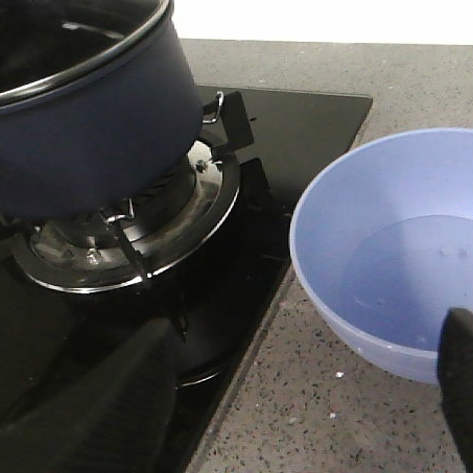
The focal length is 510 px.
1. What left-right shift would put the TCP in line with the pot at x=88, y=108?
11.3 cm to the left
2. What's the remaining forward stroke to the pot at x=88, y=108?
approximately 17.4 cm
